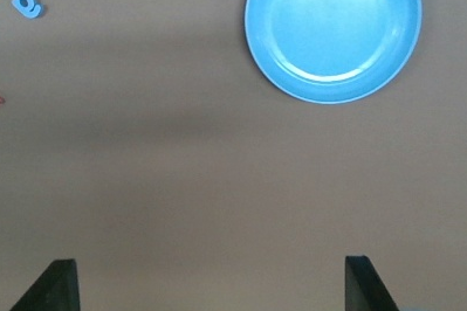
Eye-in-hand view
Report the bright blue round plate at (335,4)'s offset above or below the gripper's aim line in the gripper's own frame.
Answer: 0.127 metres up
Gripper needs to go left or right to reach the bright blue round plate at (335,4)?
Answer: Right
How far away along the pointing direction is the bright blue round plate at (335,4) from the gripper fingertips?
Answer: 0.375 metres
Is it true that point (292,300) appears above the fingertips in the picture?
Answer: No
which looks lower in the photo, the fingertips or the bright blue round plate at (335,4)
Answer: The fingertips
